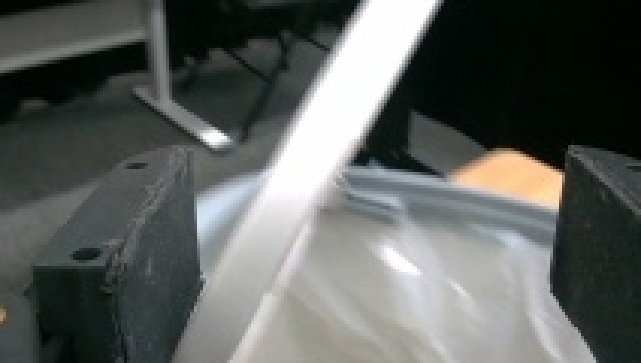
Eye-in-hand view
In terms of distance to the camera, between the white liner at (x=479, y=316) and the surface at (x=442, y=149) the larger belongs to the surface at (x=442, y=149).
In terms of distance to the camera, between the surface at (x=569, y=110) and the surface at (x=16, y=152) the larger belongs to the surface at (x=16, y=152).
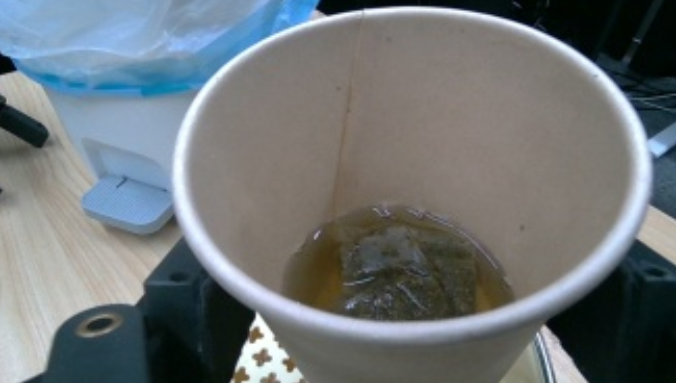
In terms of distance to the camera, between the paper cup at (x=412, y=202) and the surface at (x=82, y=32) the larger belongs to the surface at (x=82, y=32).
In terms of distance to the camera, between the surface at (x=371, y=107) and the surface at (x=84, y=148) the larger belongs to the surface at (x=84, y=148).
